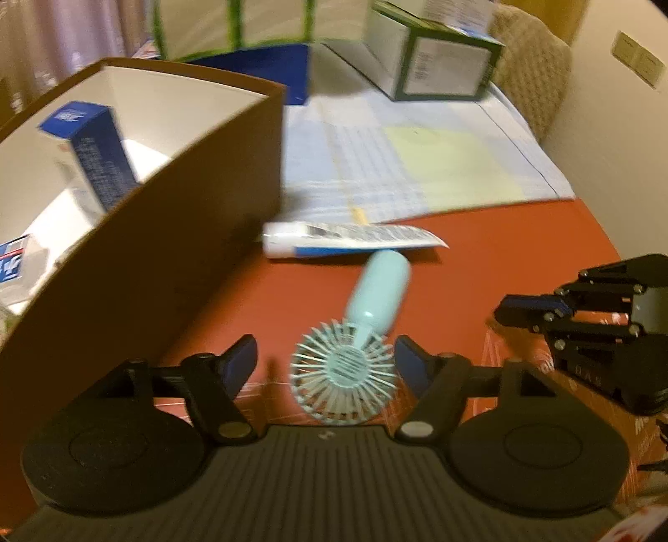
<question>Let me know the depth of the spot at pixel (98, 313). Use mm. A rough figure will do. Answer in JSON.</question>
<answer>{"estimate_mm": 115}</answer>
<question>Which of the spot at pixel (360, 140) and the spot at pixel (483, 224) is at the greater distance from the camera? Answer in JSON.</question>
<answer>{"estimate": "spot at pixel (360, 140)"}</answer>
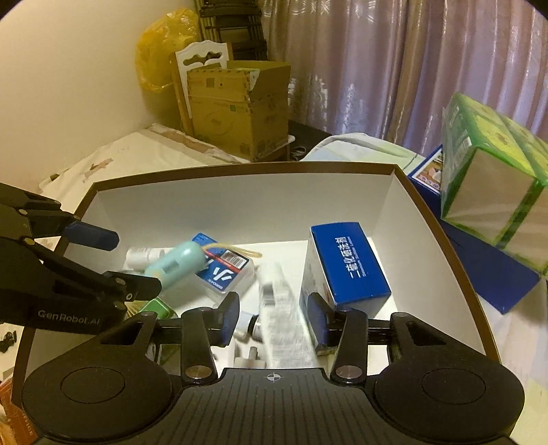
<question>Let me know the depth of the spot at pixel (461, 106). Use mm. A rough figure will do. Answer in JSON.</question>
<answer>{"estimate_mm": 248}</answer>
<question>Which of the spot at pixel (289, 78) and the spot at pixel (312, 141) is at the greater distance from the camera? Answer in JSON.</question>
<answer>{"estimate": "spot at pixel (312, 141)"}</answer>
